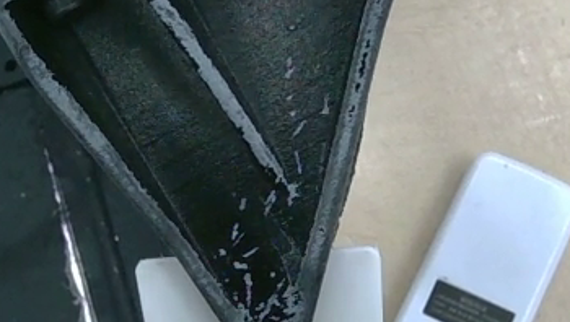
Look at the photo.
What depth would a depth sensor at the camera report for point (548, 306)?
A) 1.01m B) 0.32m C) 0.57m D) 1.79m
B) 0.32m
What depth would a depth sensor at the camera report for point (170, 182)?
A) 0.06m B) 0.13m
B) 0.13m
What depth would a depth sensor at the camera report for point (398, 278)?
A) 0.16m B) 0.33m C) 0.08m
B) 0.33m
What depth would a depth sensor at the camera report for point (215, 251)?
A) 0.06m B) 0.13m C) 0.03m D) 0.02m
B) 0.13m
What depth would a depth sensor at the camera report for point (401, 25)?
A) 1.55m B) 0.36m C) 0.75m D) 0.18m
B) 0.36m
